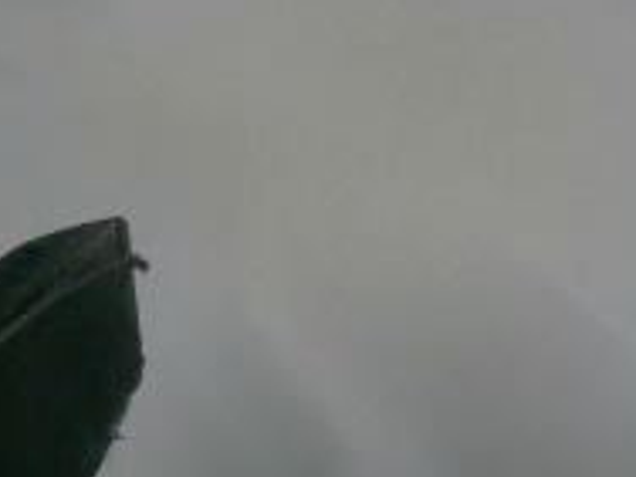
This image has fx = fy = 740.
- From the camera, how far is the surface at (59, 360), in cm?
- 7.5 cm
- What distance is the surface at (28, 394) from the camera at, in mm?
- 70 mm
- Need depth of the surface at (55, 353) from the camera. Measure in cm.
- 7.4 cm
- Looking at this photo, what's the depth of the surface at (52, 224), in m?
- 0.201 m
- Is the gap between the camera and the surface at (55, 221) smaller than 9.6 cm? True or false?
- False
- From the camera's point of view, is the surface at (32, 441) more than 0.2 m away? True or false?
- False
